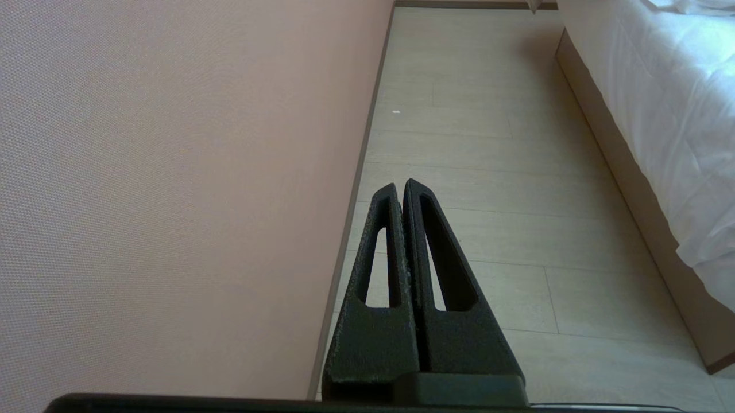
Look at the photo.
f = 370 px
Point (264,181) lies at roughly 18.6 inches from the camera.
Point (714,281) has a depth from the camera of 24.5 inches.
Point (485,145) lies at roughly 53.8 inches from the camera.
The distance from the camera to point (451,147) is 53.9 inches.
